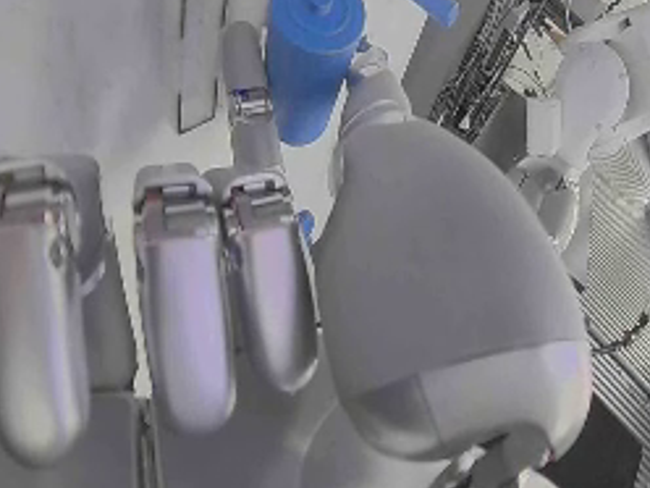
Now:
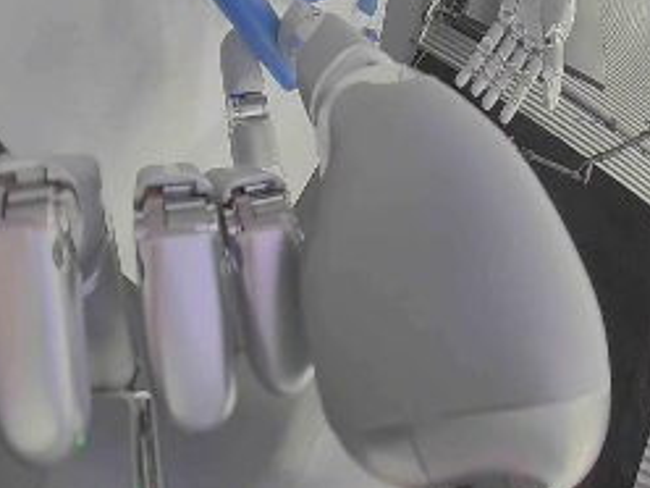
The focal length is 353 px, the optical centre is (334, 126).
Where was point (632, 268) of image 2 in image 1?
[582, 473]
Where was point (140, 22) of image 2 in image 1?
[41, 86]
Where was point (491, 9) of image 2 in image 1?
hidden
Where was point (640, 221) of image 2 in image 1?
[598, 426]
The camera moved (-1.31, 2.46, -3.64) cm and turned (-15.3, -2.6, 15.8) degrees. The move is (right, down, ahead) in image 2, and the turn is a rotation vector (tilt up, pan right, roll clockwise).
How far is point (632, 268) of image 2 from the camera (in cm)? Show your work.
In image 1: (582, 473)
Lens distortion: too large to triangulate
Depth by eye ≈ 101.3 cm
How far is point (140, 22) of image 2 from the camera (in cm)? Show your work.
In image 1: (41, 86)
Lens distortion: too large to triangulate
Depth by eye ≈ 12.7 cm
